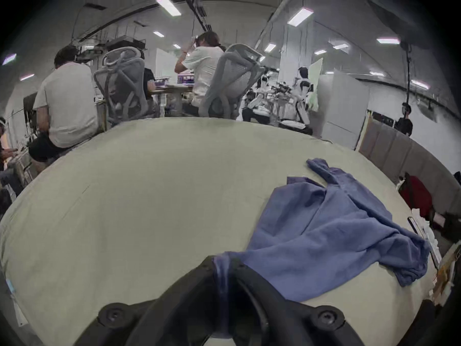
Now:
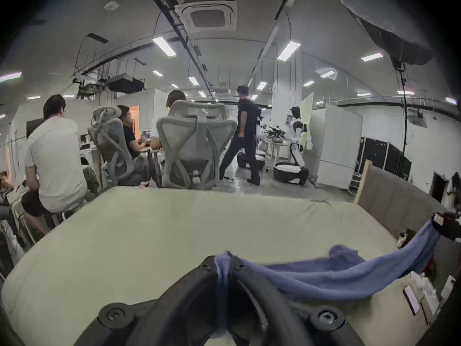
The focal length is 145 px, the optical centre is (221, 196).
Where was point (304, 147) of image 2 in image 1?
[310, 107]
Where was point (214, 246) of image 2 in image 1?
[231, 140]
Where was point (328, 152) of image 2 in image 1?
[333, 115]
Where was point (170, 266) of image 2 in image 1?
[192, 147]
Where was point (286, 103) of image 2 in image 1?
[295, 66]
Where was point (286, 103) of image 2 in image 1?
[294, 67]
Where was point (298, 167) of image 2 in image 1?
[303, 124]
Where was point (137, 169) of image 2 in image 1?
[150, 109]
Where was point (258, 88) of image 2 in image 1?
[266, 50]
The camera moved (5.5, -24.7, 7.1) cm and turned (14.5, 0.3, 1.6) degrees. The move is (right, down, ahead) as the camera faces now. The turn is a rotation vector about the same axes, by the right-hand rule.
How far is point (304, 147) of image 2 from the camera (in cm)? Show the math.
Same point in image 1: (310, 107)
Lens distortion: too large to triangulate
Estimated depth ≈ 284.8 cm
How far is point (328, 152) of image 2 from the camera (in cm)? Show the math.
Same point in image 1: (333, 115)
Lens distortion: too large to triangulate
Estimated depth ≈ 233.6 cm
